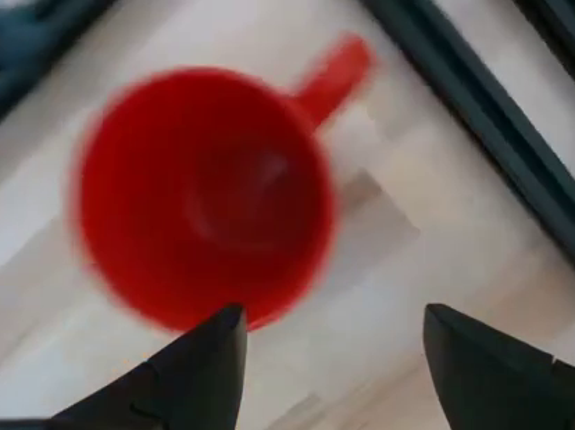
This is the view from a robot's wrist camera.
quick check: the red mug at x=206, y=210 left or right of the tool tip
Left
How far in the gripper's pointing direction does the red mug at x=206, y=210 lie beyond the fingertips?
~11.5 cm
